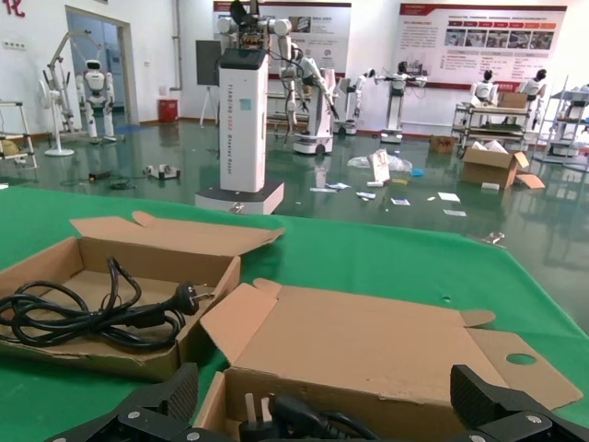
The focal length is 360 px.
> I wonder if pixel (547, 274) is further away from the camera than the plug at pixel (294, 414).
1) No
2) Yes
2
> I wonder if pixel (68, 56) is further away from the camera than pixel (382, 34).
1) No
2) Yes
1
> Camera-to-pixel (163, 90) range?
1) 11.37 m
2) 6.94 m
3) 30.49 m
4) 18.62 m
2
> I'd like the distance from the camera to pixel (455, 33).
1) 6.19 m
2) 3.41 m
1
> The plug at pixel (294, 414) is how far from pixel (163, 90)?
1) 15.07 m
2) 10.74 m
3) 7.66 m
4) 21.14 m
3
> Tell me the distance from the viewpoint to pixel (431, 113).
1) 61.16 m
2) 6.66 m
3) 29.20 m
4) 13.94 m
2
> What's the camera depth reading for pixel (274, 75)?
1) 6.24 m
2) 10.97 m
1
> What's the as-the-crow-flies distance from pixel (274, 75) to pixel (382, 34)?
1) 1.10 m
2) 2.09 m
2
